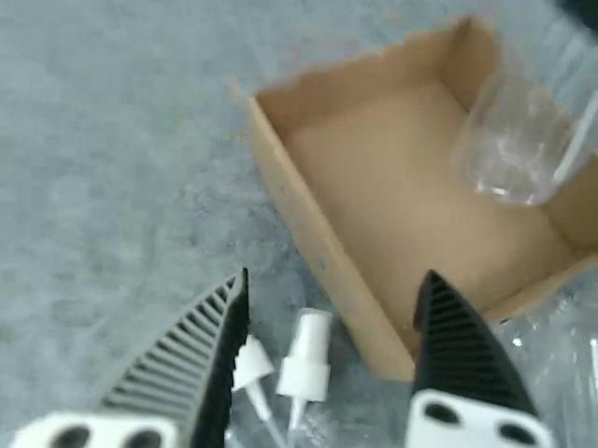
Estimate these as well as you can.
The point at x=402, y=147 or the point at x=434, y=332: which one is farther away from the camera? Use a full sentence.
Depth comparison of the point at x=402, y=147 and the point at x=434, y=332: the farther is the point at x=402, y=147.
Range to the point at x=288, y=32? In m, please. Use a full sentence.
The distance between the lens and the point at x=288, y=32 is 0.383 metres.
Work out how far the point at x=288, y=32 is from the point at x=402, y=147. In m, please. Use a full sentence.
Measured in 3D, the distance from the point at x=288, y=32 to the point at x=402, y=147 is 0.156 metres.
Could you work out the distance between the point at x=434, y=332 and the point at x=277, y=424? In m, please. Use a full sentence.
The vector from the point at x=434, y=332 to the point at x=277, y=424 has a length of 0.141 metres.
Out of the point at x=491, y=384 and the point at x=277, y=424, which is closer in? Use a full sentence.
Looking at the point at x=491, y=384 and the point at x=277, y=424, what sits nearer the lens is the point at x=491, y=384.
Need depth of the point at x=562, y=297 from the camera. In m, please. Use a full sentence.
The point at x=562, y=297 lies at roughly 0.272 metres from the camera.
